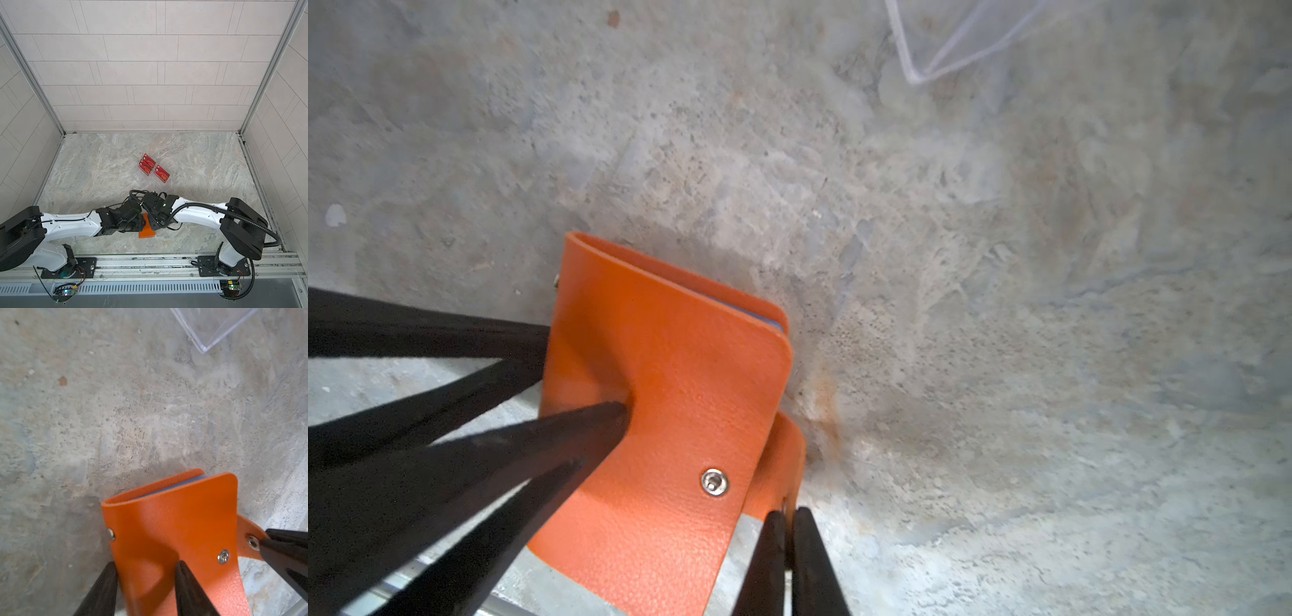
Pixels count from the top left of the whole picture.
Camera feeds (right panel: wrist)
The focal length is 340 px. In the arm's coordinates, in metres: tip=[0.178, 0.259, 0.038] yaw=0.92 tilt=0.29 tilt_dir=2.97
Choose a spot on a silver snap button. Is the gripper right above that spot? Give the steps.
Silver snap button: at (714, 482)
Where the gripper would land: (790, 467)
Offset right in the picture: about -0.020 m
Offset up in the picture: about 0.008 m (measured parallel to the ground, though from here the point appears below the landing spot)
Picture right, in the arm's axes = (cos(yaw), sin(yaw)) = (cos(0.92), sin(0.92)) = (0.606, 0.796)
Picture up, in the arm's axes = (-sin(yaw), cos(yaw)) = (-0.796, 0.606)
Move = offset right * picture right + offset up * picture up = -0.020 * (0.606, 0.796) + 0.008 * (-0.796, 0.606) = (-0.018, -0.011) m
Target = tip + move = (0.178, 0.259) + (-0.018, -0.011) = (0.160, 0.248) m
Length of the move = sqrt((-0.018)^2 + (-0.011)^2) = 0.021 m
Lined up (within 0.02 m)? 0.021 >= 0.02, so no
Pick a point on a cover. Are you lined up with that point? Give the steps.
Cover: at (670, 373)
Where the gripper would land: (790, 467)
Offset right in the picture: about -0.031 m
Offset up in the picture: about 0.038 m
Picture right, in the arm's axes = (cos(yaw), sin(yaw)) = (cos(0.92), sin(0.92)) = (0.606, 0.796)
Picture up, in the arm's axes = (-sin(yaw), cos(yaw)) = (-0.796, 0.606)
Move = offset right * picture right + offset up * picture up = -0.031 * (0.606, 0.796) + 0.038 * (-0.796, 0.606) = (-0.049, -0.002) m
Target = tip + move = (0.178, 0.259) + (-0.049, -0.002) = (0.129, 0.257) m
Length of the move = sqrt((-0.049)^2 + (-0.002)^2) = 0.049 m
Lined up (within 0.02 m)? 0.049 >= 0.02, so no
